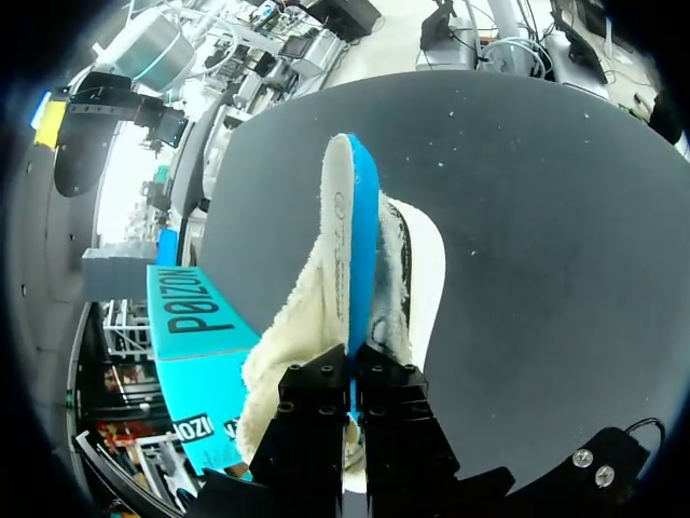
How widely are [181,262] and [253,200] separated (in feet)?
3.387

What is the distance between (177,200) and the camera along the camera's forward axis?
1.076 m

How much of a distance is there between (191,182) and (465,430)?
4.104ft

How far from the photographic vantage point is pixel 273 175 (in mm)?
299

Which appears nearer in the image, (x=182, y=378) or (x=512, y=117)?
(x=512, y=117)

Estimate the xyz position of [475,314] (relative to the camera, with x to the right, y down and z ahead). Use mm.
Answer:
(84, 33, 137)

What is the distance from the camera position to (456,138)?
14.7 cm

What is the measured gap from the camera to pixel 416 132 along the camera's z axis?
16.8cm

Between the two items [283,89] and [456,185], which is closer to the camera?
[456,185]

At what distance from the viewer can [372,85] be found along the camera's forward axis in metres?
0.200

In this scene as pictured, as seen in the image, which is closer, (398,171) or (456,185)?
(456,185)

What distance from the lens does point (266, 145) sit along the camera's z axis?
32.8 cm

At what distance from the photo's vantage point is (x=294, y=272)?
0.251m

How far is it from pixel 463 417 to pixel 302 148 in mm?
334

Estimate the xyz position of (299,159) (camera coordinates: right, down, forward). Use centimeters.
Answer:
(-6.8, -13.6, 26.3)

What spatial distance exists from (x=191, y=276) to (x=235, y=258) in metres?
0.188

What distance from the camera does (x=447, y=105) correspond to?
0.149 m
